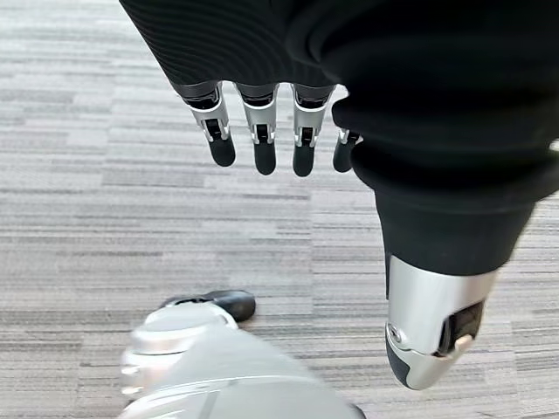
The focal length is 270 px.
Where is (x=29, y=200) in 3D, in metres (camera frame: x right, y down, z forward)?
(-0.527, -0.050, 0.558)

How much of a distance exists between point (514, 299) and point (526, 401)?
228 mm

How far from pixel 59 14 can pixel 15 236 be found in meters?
0.543

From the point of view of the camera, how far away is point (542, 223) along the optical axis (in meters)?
0.710

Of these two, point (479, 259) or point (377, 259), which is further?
point (377, 259)

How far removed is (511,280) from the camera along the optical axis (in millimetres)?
666

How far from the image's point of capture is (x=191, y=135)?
0.628 m

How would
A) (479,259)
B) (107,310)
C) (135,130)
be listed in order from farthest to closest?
(135,130) → (107,310) → (479,259)

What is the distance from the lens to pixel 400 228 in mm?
61

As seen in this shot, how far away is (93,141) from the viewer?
1.965 ft

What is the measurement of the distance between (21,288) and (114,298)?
0.174 m

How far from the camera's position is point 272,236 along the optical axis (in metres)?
0.606

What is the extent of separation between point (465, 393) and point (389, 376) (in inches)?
7.03

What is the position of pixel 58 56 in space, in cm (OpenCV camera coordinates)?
(-52.8, -39.1, 62.7)

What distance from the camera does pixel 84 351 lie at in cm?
51.6

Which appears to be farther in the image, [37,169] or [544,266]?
[544,266]

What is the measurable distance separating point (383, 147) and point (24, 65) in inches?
35.47

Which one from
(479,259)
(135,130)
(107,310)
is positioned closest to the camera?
(479,259)

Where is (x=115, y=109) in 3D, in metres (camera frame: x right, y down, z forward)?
(-0.385, -0.261, 0.619)

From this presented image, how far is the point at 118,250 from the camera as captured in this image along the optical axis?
56.1 cm

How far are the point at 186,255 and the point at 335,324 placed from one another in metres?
0.351

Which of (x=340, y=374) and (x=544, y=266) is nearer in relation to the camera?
(x=340, y=374)

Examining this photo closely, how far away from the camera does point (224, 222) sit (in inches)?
23.55
